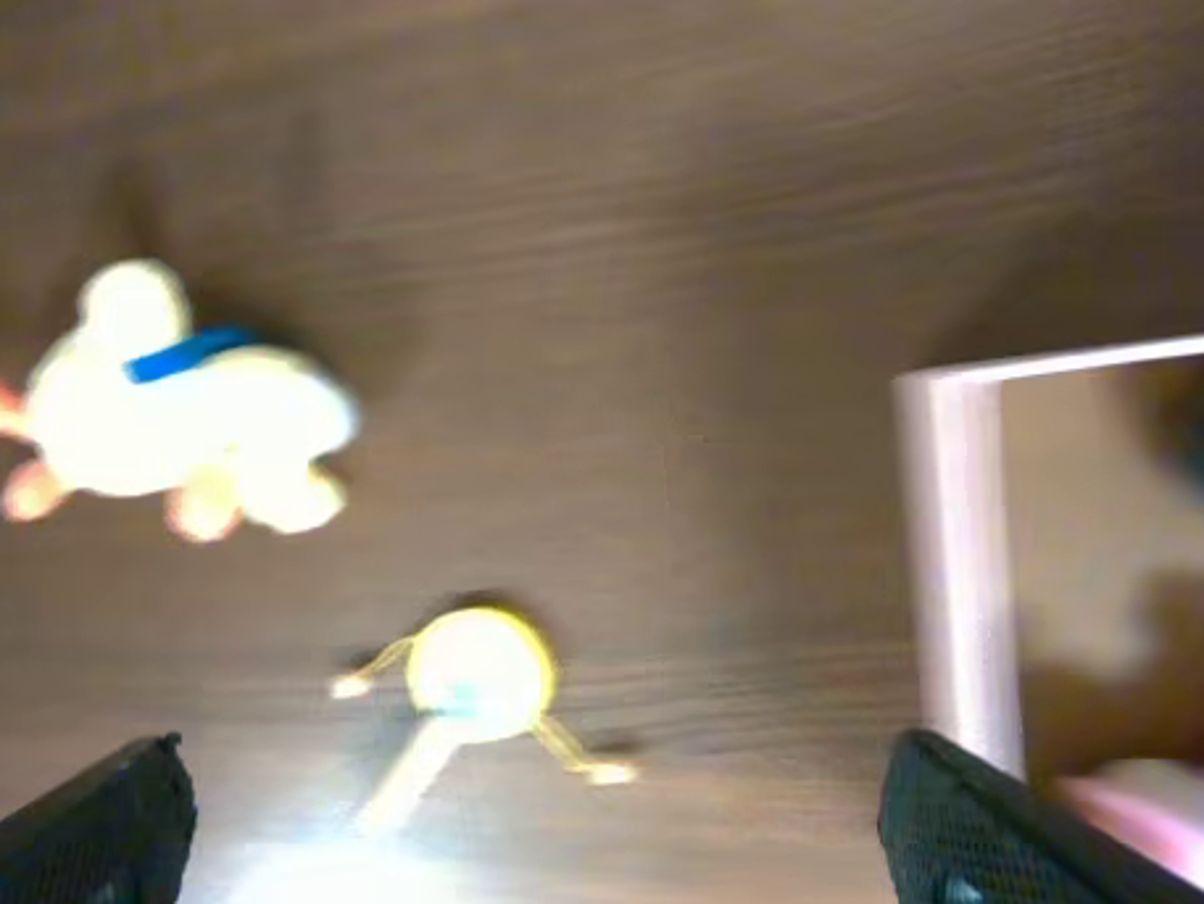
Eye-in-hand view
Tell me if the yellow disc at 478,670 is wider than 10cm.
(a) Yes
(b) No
b
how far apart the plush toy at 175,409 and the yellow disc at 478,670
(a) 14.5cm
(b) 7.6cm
a
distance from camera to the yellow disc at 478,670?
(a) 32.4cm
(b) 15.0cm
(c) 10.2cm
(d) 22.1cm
a
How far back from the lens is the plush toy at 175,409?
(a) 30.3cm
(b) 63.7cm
a
